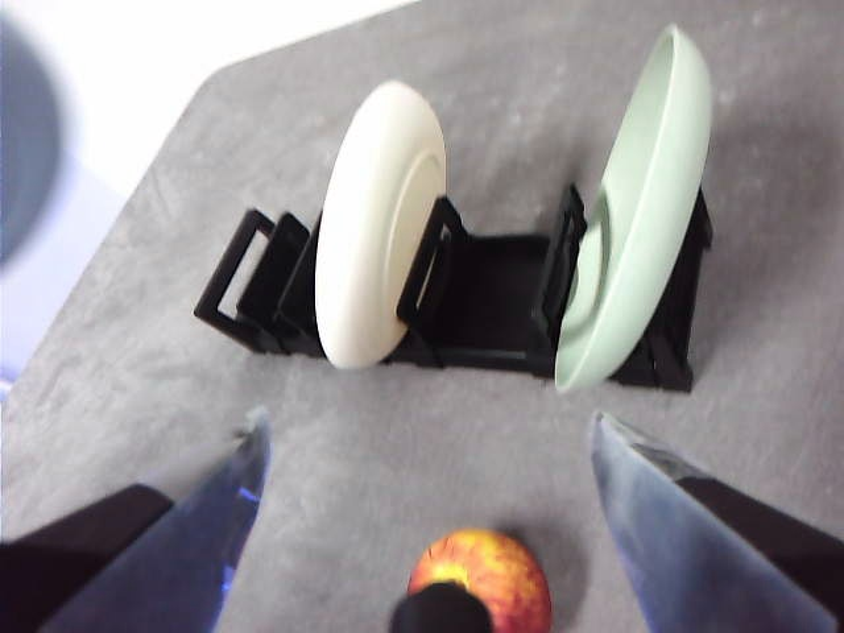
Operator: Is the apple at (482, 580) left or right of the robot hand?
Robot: right
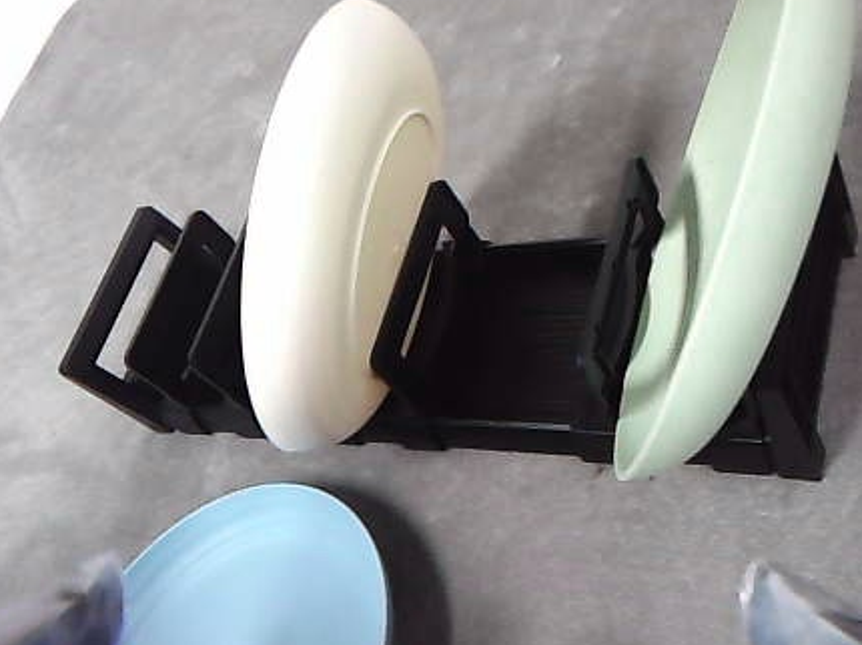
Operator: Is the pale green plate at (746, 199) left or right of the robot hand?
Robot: right
